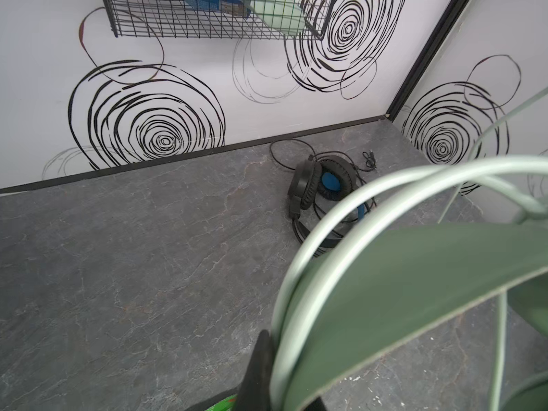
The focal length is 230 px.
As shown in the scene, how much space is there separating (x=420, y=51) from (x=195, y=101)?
2.195 ft

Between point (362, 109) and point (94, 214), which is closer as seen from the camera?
point (94, 214)

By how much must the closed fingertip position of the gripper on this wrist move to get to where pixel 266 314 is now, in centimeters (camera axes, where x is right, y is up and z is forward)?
(-1.4, -12.8, 31.0)

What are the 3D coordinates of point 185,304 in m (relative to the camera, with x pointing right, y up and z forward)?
(-0.151, -0.158, 0.394)

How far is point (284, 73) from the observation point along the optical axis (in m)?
0.566

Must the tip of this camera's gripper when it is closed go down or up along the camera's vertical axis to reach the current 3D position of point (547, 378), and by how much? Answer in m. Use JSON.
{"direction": "down", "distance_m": 0.053}

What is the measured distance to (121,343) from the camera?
353 mm

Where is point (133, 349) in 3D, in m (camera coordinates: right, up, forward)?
(-0.214, -0.206, 0.351)

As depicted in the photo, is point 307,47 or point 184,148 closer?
point 307,47

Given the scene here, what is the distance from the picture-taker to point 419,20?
60.1 cm

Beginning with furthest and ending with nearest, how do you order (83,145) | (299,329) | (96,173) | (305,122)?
(305,122)
(96,173)
(83,145)
(299,329)

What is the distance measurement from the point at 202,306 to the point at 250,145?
40.3 cm

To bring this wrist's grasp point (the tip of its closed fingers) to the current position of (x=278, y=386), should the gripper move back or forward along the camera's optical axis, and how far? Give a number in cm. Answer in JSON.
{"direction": "back", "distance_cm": 2.7}

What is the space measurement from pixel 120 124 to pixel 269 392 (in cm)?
58.3

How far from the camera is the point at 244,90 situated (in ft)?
1.835

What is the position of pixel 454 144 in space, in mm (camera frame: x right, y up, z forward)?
(549, 172, 685)

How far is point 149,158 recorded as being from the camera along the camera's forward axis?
579 millimetres

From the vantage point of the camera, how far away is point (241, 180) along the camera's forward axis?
0.558 m

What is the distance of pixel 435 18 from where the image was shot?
2.025 ft

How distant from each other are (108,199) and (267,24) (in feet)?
1.419

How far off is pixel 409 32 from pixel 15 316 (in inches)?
39.37

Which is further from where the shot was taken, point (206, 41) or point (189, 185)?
point (189, 185)

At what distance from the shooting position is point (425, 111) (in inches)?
29.16

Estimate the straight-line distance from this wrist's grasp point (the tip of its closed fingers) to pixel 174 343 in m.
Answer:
0.346

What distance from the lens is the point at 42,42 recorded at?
367 mm

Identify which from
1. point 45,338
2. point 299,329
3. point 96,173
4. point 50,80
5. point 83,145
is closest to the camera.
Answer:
point 299,329

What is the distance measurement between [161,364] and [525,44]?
0.944 meters
